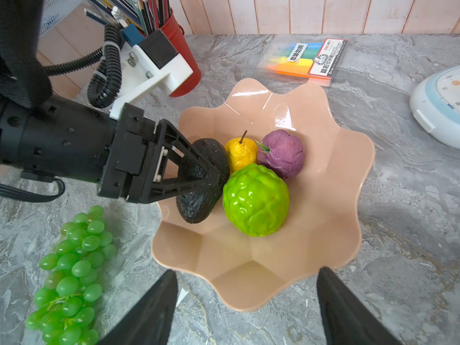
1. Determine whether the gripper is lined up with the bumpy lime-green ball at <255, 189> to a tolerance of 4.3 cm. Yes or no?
Yes.
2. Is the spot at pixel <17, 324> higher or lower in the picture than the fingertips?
Lower.
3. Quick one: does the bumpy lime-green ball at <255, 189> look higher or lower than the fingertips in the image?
Higher.
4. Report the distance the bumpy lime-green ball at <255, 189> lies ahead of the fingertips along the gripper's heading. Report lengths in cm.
10.1 cm.
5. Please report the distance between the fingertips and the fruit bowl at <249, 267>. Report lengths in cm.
10.7 cm.
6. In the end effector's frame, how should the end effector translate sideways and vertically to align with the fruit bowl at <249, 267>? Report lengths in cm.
0.6 cm right / 8.2 cm down.
